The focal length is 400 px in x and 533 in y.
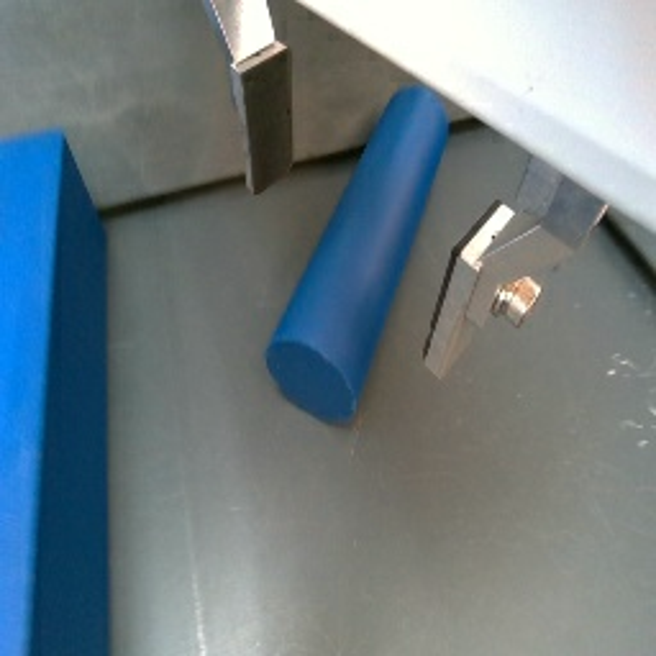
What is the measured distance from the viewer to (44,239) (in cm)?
15.2

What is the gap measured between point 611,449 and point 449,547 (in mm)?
83

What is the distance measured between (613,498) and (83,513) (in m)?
0.203

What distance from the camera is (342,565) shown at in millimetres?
150

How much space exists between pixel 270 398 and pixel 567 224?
12.6 cm

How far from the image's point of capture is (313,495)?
161 millimetres

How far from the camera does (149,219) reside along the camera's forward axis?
9.04 inches

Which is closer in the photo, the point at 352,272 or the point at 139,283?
the point at 352,272

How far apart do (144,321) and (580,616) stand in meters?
0.205

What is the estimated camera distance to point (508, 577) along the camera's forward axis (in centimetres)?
14.9

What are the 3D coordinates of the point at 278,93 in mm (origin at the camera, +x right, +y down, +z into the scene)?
(-16, -69, 154)

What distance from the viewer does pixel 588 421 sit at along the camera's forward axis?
180 mm

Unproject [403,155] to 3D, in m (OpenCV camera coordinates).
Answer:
(0.042, -0.066, 0.200)

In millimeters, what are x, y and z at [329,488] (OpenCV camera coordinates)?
(4, 48, 163)

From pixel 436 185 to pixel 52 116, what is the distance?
218mm

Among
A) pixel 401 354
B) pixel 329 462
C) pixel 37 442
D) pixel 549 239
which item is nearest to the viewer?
pixel 549 239

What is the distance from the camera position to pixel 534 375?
0.190m

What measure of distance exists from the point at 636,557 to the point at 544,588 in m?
0.040

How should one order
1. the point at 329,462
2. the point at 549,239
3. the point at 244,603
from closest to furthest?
the point at 549,239 → the point at 244,603 → the point at 329,462

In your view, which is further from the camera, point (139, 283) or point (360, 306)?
point (139, 283)

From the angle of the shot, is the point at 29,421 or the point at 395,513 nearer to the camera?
the point at 29,421

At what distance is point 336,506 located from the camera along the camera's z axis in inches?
6.28

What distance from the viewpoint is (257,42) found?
5.59 inches
